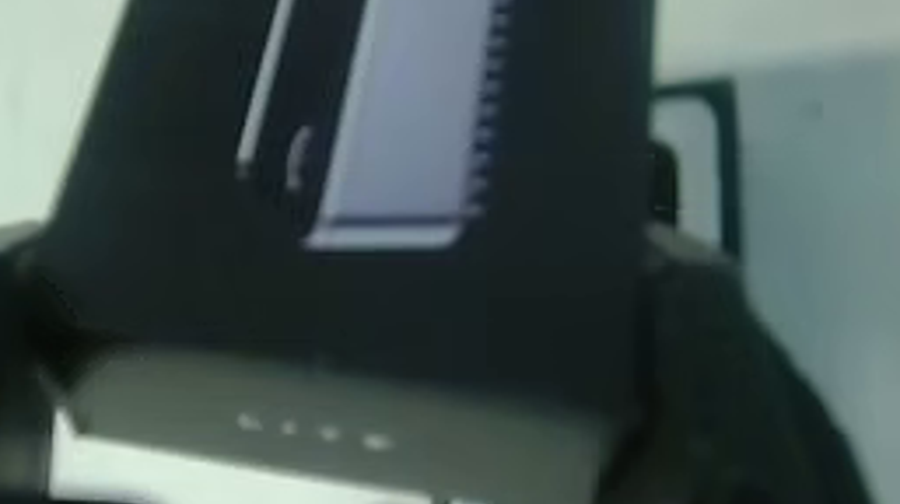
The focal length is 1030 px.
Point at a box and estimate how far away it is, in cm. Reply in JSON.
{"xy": [341, 250], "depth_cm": 9.5}
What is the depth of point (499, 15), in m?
0.11
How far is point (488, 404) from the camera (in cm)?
8.8
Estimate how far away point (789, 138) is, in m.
0.19
